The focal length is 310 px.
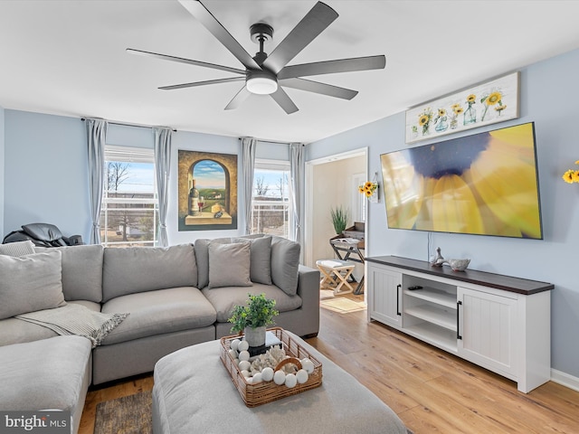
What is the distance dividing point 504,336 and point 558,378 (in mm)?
524

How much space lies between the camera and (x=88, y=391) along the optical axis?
227 centimetres

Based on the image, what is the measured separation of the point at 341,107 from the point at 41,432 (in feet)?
11.6

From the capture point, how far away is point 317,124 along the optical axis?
432cm

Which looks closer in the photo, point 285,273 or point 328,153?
point 285,273

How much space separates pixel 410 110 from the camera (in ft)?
11.6

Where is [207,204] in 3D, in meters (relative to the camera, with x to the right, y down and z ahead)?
(-1.27, -0.19, 4.84)

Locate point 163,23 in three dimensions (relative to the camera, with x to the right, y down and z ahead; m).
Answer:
(-0.81, -1.23, 2.00)

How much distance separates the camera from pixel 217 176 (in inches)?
194

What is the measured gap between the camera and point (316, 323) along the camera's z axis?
10.4 ft

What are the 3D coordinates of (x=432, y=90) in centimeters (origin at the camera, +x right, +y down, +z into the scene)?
(141, -124, 308)

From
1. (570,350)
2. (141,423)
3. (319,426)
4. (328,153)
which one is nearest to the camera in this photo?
(319,426)

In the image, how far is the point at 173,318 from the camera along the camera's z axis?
2.45 m

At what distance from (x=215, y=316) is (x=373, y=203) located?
8.42 ft

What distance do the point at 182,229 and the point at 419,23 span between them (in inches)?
154

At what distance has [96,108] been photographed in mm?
3666

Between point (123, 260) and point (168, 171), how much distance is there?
192cm

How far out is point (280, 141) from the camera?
5.45 metres

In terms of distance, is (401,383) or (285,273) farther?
(285,273)

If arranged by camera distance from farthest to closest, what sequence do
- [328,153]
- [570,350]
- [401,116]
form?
[328,153] → [401,116] → [570,350]

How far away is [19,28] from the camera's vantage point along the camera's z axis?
81.0 inches

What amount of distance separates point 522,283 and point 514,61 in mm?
1741

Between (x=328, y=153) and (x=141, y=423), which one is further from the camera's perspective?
(x=328, y=153)
